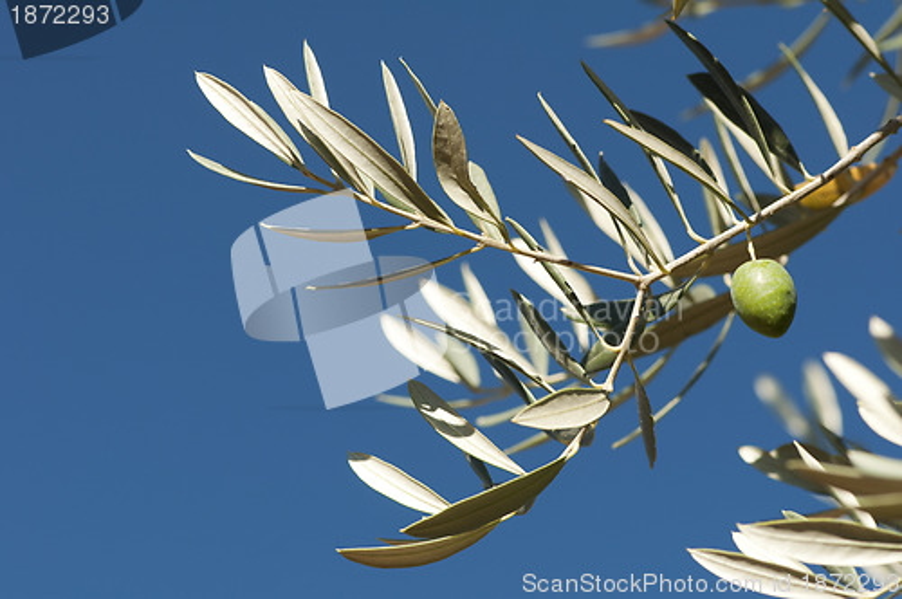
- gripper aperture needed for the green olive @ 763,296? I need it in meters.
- around 0.018m
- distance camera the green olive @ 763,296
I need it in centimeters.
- around 41.9cm
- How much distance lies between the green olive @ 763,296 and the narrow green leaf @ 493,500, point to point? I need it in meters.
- around 0.096m
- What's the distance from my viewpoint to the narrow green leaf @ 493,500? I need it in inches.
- around 15.4in
